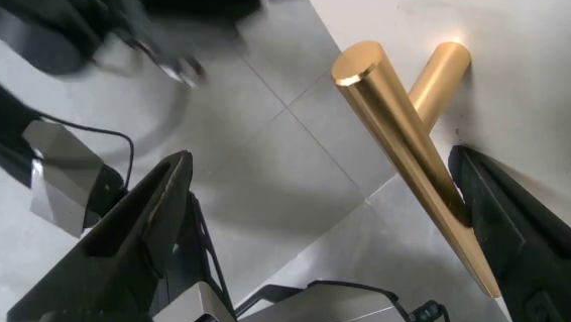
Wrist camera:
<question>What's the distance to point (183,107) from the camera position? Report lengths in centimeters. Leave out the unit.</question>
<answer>61.4</answer>
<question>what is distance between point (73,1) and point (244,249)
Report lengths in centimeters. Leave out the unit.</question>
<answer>70.7</answer>
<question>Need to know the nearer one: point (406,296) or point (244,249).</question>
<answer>point (406,296)</answer>
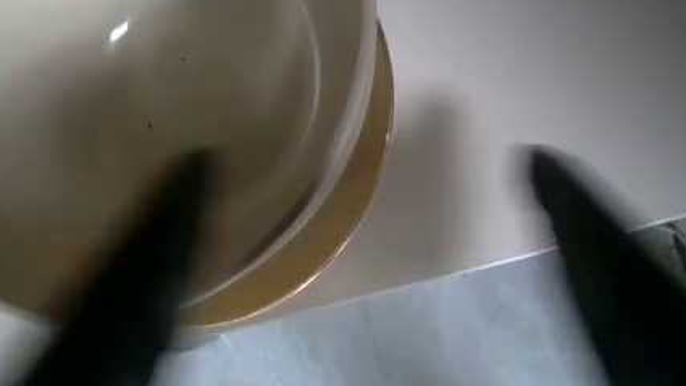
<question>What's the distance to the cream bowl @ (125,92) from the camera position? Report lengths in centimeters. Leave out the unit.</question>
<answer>16.6</answer>
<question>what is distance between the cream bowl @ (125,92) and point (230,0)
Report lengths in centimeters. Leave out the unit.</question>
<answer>4.6</answer>
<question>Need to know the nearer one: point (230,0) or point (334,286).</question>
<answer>point (230,0)</answer>
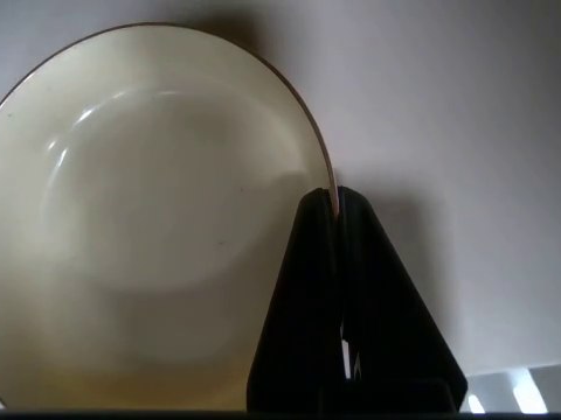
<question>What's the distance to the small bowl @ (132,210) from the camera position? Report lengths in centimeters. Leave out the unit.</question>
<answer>17.2</answer>
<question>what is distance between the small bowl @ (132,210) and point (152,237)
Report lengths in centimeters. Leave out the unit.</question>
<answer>1.5</answer>
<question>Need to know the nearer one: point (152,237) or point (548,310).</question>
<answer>point (548,310)</answer>
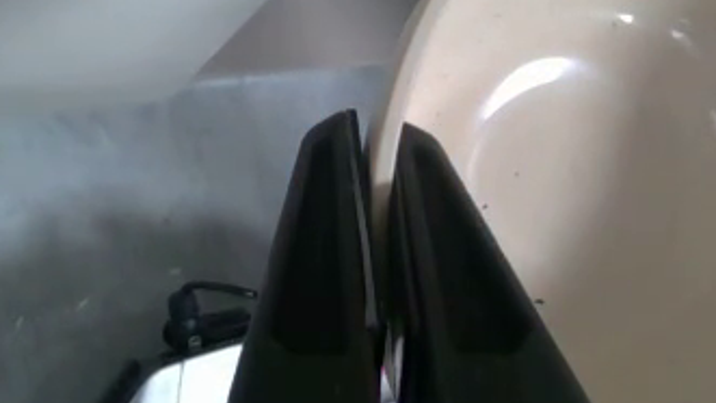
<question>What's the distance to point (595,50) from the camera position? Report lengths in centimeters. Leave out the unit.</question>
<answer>15.8</answer>
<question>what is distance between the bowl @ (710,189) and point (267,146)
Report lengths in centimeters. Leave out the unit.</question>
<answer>71.3</answer>
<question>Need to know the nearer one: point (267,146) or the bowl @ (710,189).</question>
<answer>bowl @ (710,189)</answer>
